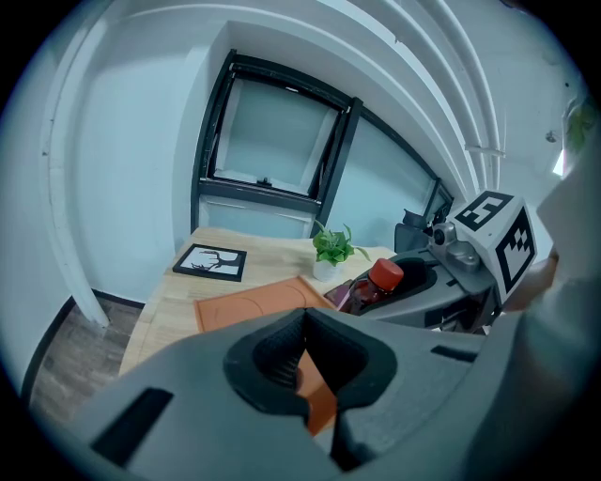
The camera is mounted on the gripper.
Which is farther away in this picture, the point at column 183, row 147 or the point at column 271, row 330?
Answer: The point at column 183, row 147
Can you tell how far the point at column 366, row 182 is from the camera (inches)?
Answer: 47.0 inches
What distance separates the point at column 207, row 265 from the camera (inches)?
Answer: 14.9 inches
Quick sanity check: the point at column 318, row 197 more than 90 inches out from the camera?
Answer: No
